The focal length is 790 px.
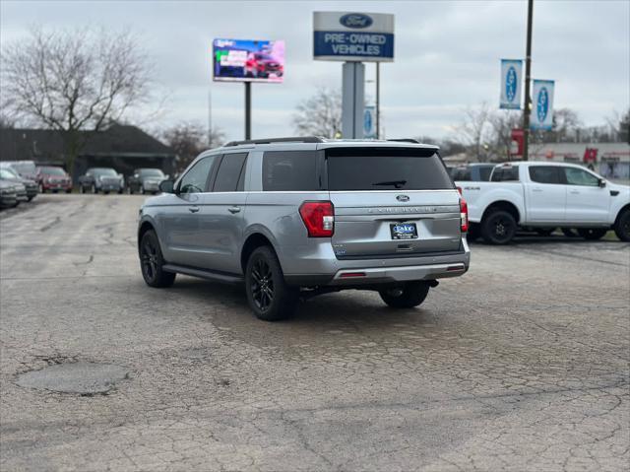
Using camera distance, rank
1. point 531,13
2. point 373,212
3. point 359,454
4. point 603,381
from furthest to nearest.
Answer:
point 531,13 > point 373,212 > point 603,381 > point 359,454

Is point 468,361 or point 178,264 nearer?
point 468,361

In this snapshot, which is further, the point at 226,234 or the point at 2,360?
the point at 226,234

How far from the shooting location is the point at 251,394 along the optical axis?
5566 mm

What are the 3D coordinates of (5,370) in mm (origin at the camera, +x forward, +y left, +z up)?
(6230, 2431, -1059)

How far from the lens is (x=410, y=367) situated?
6.32 meters

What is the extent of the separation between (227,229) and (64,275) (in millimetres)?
4199

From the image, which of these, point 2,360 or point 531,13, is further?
point 531,13

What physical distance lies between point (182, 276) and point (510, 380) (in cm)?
696

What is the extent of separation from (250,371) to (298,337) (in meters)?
1.30

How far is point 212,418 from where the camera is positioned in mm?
5059

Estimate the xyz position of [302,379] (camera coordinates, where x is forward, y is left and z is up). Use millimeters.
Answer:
(5941, 92, -1076)

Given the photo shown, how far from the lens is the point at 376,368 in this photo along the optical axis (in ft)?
20.6

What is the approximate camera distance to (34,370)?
20.6 feet

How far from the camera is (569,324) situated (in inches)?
318

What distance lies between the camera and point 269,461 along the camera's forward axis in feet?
14.1

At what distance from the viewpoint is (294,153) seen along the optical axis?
8.02 m

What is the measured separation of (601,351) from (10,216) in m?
23.0

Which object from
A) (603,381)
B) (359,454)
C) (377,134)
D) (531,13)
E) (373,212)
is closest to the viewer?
(359,454)

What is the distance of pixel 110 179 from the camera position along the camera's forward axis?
47219 millimetres

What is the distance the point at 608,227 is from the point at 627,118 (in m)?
63.0

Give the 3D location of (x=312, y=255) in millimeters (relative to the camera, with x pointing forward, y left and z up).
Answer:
(7441, 23, -185)

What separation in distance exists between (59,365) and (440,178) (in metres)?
4.14
